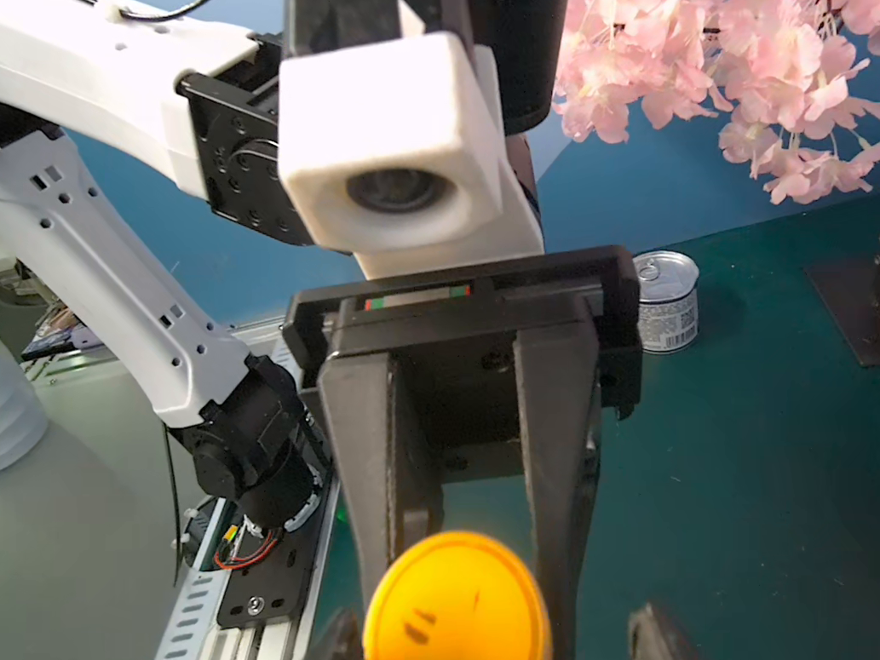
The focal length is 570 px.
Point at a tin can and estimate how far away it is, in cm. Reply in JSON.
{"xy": [665, 270], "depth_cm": 57.3}
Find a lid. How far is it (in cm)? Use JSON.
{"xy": [455, 639], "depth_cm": 9.6}
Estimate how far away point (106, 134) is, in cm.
27.4
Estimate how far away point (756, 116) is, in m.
0.36
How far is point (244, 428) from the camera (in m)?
0.44
